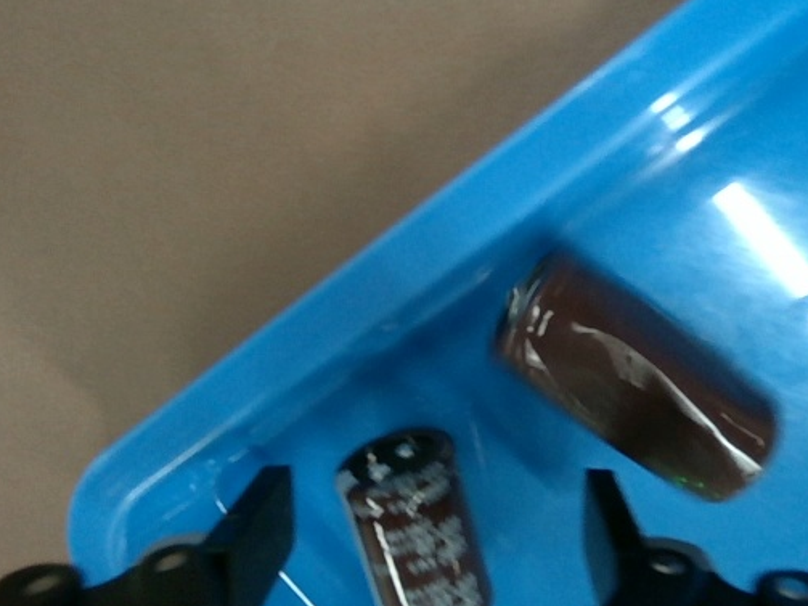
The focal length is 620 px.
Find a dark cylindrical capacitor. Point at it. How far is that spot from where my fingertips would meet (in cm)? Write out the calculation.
Where the fingertips would meet: pixel (436, 512), depth ~ 16.4 cm
Dark cylindrical capacitor: pixel (400, 487), depth ~ 14.6 cm
Ahead = object depth - fingertip depth = 14.6 - 16.4 = -1.8 cm
Right of the fingertips ~ -0.7 cm
Down from the fingertips ~ -1.3 cm
Straight-line distance = sqrt(ahead**2 + right**2 + down**2) = sqrt((-1.8)**2 + (-0.7)**2 + (-1.3)**2) = 2.3 cm
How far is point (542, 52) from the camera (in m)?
0.139
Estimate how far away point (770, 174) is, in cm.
13.8
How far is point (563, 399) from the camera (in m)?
0.137
